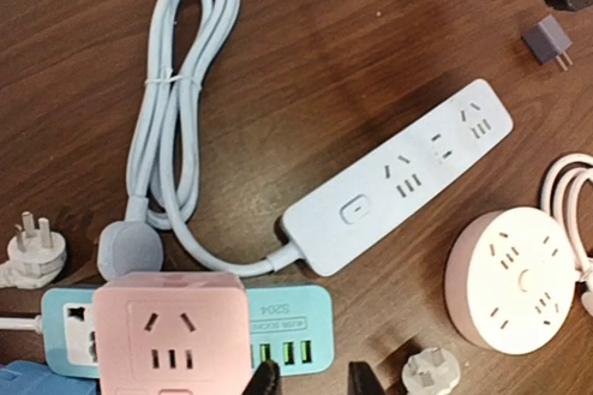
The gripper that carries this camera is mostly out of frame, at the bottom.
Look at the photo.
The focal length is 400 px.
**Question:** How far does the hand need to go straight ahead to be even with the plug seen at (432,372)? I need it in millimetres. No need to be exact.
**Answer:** approx. 76 millimeters

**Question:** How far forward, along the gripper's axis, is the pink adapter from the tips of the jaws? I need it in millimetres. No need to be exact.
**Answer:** approx. 34 millimeters

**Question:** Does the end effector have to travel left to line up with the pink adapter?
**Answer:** yep

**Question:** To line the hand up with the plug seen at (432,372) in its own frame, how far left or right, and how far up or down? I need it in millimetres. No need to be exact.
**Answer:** 68 millimeters right; 104 millimeters down

